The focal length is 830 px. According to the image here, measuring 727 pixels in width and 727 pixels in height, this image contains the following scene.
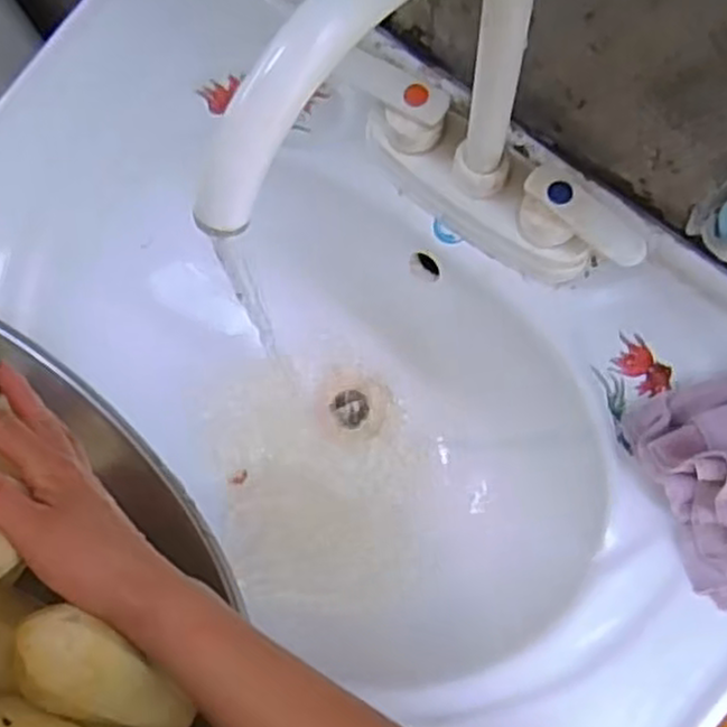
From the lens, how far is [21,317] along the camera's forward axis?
1.910 feet

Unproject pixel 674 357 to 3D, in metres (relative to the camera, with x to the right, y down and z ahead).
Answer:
(0.197, -0.002, 0.539)

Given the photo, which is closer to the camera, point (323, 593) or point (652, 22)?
point (652, 22)

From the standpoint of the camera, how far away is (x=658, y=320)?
54.0cm

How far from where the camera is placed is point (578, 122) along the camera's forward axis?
0.521 meters

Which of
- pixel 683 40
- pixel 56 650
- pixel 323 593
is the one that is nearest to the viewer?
pixel 56 650

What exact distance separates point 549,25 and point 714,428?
24.6 centimetres

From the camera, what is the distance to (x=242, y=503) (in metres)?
0.629

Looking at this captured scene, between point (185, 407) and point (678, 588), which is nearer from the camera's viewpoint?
point (678, 588)

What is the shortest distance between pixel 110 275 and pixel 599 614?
1.367 feet

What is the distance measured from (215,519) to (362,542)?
0.366 feet

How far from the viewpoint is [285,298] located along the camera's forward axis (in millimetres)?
667

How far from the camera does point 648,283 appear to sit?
0.541m

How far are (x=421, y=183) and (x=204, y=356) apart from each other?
0.227m

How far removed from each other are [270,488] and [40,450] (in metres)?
0.249

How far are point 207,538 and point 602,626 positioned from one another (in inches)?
9.79

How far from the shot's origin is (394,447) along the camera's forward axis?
2.179ft

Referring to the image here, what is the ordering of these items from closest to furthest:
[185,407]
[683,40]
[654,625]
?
[683,40], [654,625], [185,407]

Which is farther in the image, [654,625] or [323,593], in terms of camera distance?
[323,593]

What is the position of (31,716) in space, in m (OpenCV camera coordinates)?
(-0.157, 0.167, 0.377)

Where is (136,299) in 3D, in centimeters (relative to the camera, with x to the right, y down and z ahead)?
(-17.4, -4.7, 63.4)

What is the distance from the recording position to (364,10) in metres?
0.298

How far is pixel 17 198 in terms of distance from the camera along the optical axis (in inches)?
23.36
